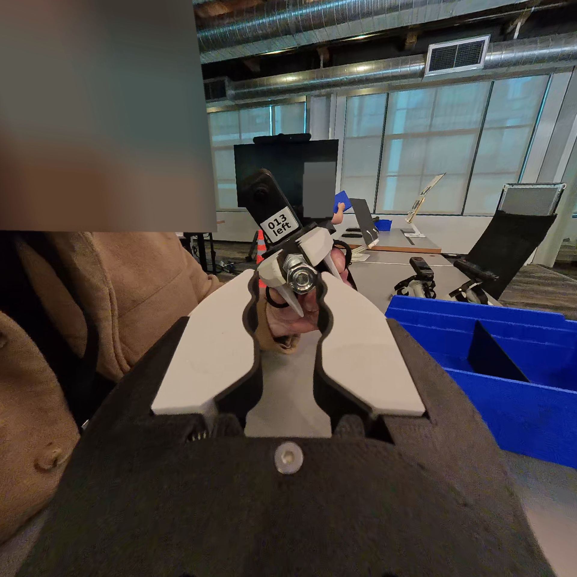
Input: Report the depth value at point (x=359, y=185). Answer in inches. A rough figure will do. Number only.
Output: 187
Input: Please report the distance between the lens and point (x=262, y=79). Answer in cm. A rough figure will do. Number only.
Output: 389
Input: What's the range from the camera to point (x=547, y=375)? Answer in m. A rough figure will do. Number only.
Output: 0.39
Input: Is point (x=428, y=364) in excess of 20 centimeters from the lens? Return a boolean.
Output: false
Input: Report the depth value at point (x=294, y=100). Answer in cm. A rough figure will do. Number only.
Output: 438
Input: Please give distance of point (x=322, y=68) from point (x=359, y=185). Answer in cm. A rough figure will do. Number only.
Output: 191
